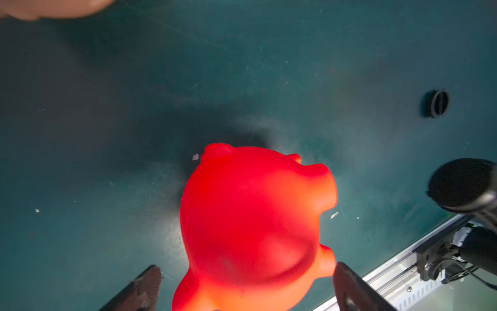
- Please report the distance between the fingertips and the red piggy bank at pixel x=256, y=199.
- 31 millimeters
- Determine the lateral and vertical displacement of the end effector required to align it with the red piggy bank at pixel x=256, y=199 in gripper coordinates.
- right by 6 millimeters / up by 25 millimeters
